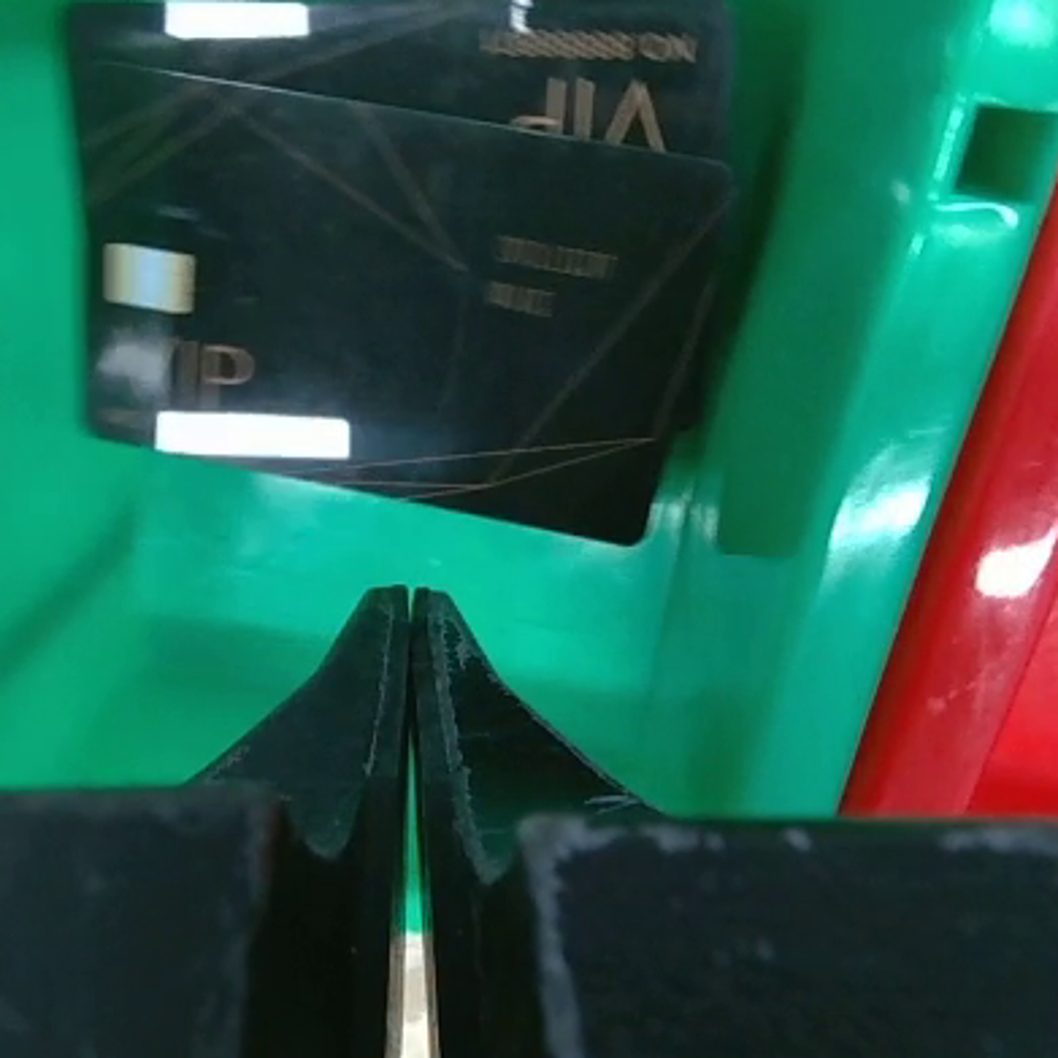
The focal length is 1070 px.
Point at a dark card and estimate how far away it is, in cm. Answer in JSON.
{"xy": [415, 307], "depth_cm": 14.2}
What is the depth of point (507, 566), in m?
0.190
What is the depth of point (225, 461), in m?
0.156
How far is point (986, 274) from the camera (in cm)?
8.4
